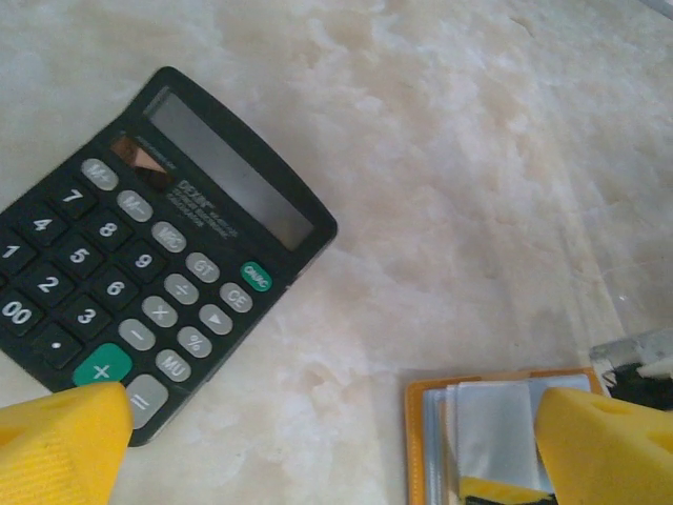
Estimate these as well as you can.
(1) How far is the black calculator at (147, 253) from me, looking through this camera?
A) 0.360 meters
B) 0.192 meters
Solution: B
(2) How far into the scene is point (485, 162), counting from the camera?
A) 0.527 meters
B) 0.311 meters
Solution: B
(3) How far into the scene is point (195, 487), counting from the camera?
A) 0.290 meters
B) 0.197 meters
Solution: B
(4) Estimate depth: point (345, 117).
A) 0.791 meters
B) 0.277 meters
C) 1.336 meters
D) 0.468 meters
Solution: B
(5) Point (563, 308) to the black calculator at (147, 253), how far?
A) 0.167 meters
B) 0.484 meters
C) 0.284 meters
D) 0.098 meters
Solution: C
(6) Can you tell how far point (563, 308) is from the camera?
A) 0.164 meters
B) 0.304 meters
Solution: B
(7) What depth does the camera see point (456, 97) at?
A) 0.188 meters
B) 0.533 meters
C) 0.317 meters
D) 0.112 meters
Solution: C
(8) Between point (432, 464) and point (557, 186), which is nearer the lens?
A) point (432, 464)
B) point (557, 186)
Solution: A
